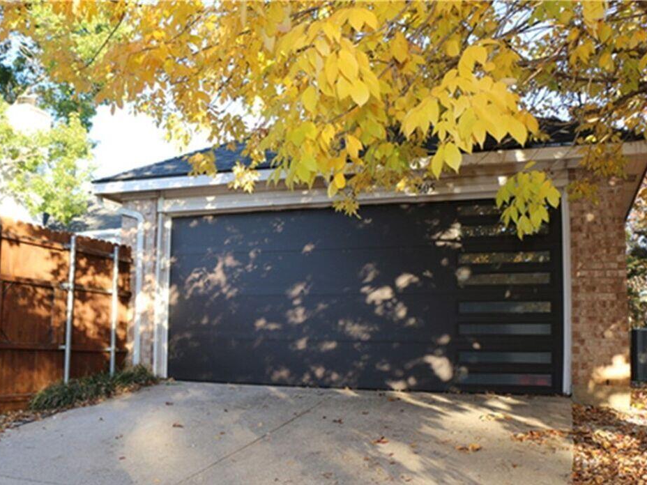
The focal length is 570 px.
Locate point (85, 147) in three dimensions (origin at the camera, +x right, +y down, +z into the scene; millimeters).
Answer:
(-5798, -2318, 13904)

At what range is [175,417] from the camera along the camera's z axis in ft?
20.9

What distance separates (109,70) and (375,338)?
4935 millimetres

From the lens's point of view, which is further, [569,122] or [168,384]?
[168,384]

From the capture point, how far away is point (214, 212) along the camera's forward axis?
8882 millimetres

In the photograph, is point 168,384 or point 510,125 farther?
point 168,384

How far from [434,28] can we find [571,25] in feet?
3.79

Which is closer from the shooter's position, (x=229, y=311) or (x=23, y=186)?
(x=229, y=311)

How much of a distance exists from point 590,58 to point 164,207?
6.45 m

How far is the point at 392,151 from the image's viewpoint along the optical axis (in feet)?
12.7

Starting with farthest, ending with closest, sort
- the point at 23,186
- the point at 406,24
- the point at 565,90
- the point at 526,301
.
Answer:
the point at 23,186 > the point at 526,301 > the point at 565,90 > the point at 406,24

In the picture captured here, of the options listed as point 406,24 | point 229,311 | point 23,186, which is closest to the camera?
point 406,24

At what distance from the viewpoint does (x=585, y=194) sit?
6536 mm

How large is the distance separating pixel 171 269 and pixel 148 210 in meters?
1.03

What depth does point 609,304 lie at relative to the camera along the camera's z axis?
274 inches

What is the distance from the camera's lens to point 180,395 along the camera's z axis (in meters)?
7.58

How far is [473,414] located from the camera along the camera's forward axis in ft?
20.3

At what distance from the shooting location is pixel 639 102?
223 inches

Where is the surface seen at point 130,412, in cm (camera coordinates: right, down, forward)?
(-225, 198, 665)

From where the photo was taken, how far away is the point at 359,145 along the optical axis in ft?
9.25

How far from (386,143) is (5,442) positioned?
187 inches

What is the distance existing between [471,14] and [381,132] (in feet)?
4.62

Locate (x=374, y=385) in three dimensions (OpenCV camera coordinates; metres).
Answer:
(0.70, 1.96, 7.81)
